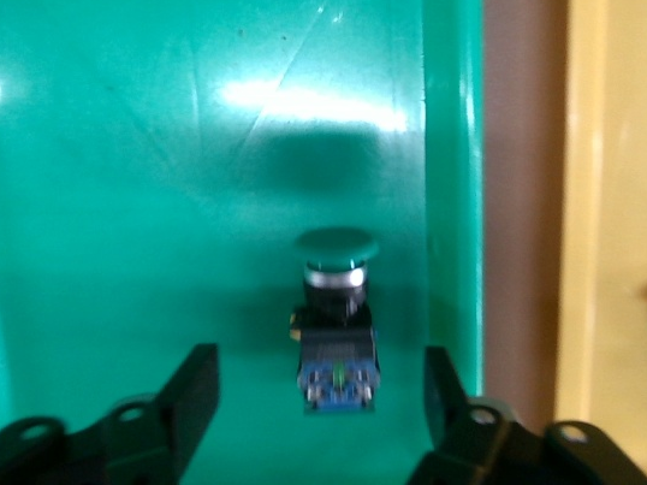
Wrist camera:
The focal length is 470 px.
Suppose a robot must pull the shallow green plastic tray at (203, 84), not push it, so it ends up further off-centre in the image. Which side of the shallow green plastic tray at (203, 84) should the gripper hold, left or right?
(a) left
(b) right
(a) left
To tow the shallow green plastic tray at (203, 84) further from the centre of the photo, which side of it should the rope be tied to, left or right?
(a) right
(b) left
(b) left
